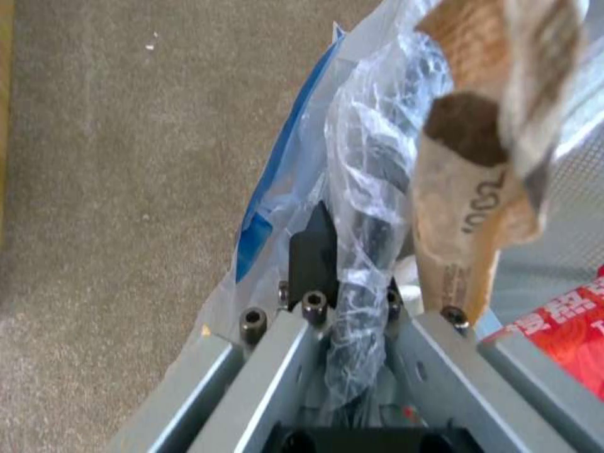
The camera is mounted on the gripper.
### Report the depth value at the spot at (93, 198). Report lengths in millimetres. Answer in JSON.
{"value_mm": 371}

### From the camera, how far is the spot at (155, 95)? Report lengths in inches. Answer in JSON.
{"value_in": 17.2}

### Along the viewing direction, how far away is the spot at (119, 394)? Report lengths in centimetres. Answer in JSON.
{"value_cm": 32.0}

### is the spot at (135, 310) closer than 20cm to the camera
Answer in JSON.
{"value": false}

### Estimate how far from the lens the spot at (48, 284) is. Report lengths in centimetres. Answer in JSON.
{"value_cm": 33.1}

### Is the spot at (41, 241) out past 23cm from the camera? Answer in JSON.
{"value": true}

